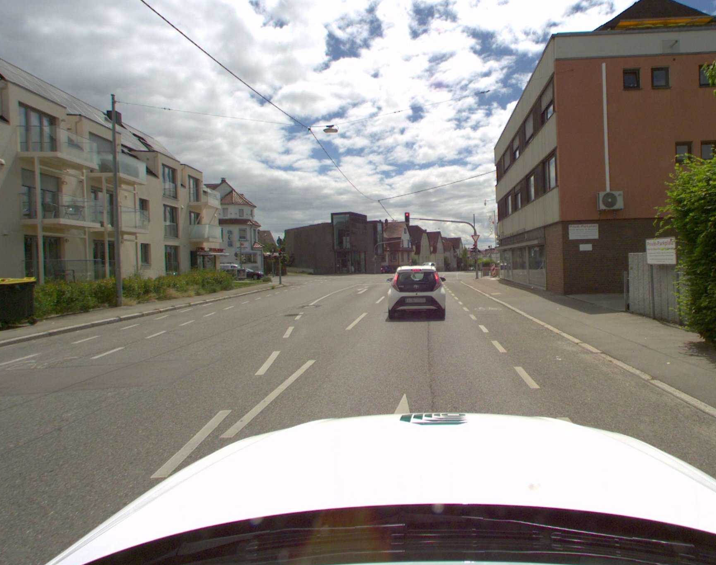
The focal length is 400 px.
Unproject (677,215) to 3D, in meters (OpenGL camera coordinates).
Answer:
(5.52, 1.13, -6.03)

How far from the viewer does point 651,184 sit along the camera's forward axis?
46.0 feet

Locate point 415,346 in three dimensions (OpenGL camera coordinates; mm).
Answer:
(1105, -1163, -7380)

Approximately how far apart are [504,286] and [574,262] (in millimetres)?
8170

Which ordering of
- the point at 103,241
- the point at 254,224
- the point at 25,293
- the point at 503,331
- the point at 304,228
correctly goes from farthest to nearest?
1. the point at 304,228
2. the point at 254,224
3. the point at 103,241
4. the point at 25,293
5. the point at 503,331

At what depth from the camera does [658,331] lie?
7.18m

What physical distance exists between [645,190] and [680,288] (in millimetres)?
10355

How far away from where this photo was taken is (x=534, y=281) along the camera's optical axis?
2114 cm

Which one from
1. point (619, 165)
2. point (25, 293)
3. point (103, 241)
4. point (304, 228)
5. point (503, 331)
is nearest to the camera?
point (503, 331)

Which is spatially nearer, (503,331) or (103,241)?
(503,331)

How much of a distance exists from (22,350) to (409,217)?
29.7m

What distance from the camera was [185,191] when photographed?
32739mm

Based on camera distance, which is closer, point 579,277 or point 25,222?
point 579,277

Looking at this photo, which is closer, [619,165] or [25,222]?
[619,165]

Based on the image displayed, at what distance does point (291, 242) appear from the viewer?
257ft

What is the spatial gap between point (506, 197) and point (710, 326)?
23327 mm

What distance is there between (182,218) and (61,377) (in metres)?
27.2

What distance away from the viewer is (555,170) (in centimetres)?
1525

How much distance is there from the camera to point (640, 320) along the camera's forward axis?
8583 millimetres

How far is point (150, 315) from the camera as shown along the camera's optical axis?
15.9 metres

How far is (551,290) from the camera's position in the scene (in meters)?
16.8

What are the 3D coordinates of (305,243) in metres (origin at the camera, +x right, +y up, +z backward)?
(-8.43, 6.81, -71.98)

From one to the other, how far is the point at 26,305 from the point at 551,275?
18110 mm
